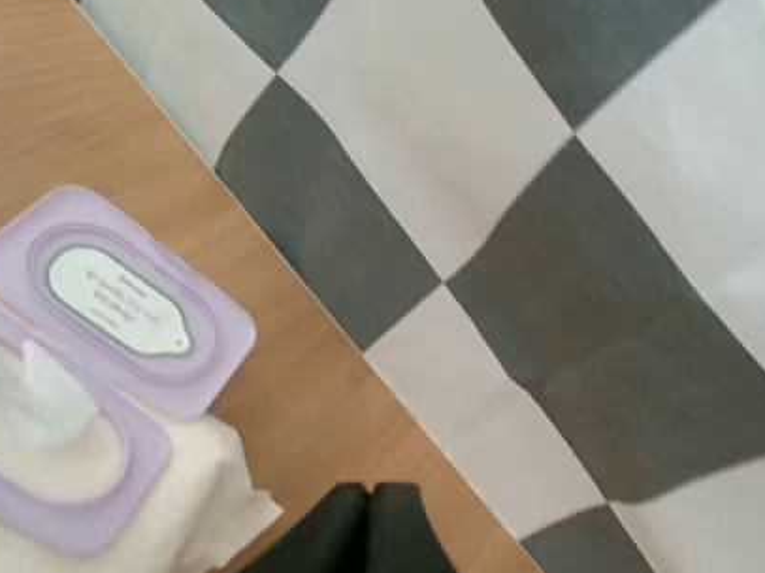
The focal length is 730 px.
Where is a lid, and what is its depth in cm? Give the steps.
Pixel: (76, 268)
Opposite edges: (15, 221), (223, 386)
Apparent span = √((223 - 15)² + (386 - 221)²) = 265 px
True span ≈ 11.1 cm
Distance from the camera = focal length · true span / apparent span = 730 · 11.1 / 265 = 30.6 cm
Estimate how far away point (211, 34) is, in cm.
42.7
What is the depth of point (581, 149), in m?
0.294
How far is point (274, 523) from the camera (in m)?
0.385
